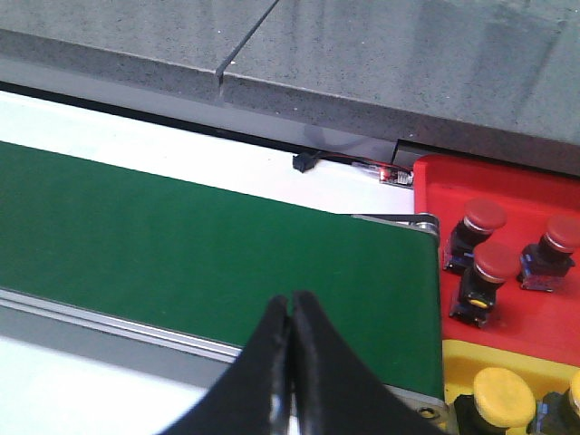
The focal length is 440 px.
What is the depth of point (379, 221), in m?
0.400
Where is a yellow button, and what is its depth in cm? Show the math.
Location: (502, 394)
Edge pixels: (474, 397), (533, 397)
Apparent span = 533 - 474 = 59 px
Physical span ≈ 3.7 cm
Depth = focal length · physical span / apparent span = 440 · 3.7 / 59 = 27.6 cm
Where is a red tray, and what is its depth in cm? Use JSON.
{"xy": [536, 323], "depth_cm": 41.4}
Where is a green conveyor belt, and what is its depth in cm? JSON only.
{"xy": [159, 251], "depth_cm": 35.3}
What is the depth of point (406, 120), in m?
0.506
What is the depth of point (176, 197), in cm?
39.9
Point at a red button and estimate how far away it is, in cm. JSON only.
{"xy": [484, 213], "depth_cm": 40.7}
